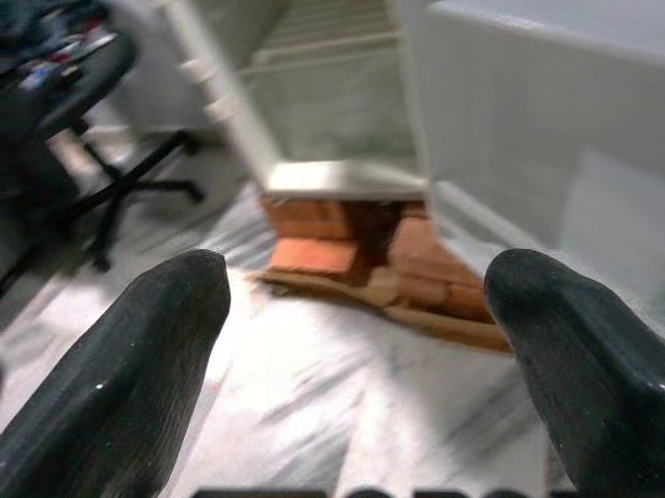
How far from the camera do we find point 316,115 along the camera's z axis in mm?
845

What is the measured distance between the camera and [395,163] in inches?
33.83

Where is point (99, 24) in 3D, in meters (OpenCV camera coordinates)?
(-0.635, -0.612, 1.132)

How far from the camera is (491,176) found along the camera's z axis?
1.670ft

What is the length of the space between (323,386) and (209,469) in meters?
0.280

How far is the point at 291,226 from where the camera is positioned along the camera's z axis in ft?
3.363

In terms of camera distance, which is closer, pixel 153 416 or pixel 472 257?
pixel 153 416

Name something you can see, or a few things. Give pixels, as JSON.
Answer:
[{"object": "black office chair", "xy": [73, 125]}]

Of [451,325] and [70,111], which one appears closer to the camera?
[451,325]

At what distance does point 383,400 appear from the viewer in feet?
2.710

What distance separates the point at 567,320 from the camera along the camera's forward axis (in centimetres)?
7.2

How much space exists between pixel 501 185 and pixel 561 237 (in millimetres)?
92

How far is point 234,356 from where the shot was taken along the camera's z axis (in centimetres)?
98.5

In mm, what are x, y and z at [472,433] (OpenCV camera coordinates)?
(247, 328, 750)

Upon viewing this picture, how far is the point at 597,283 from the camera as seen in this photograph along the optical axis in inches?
2.98

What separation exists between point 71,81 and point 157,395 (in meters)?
1.234

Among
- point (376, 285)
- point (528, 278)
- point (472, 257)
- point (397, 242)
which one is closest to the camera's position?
point (528, 278)

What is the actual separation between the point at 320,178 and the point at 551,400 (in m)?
0.839
